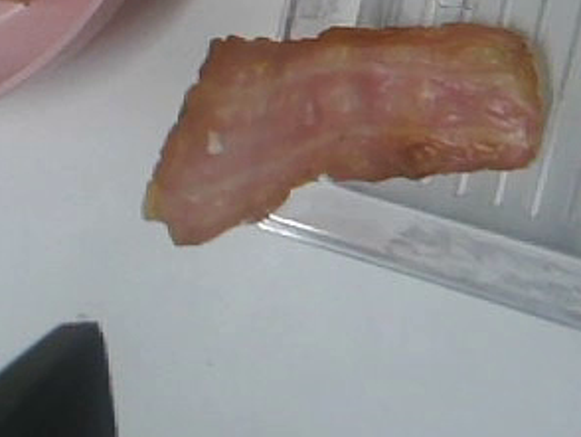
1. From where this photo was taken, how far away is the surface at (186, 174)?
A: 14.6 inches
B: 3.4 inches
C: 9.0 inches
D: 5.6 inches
C
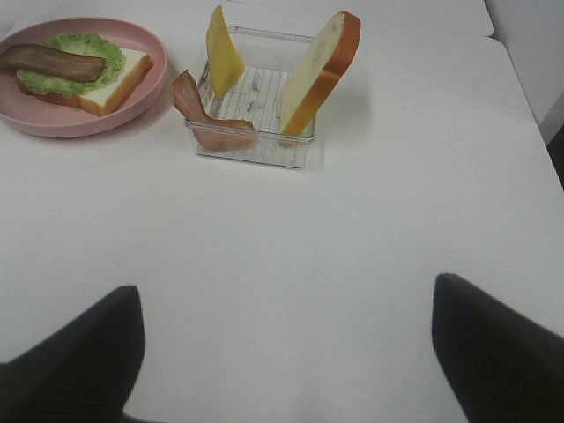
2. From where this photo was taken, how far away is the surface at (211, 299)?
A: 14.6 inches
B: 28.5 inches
A
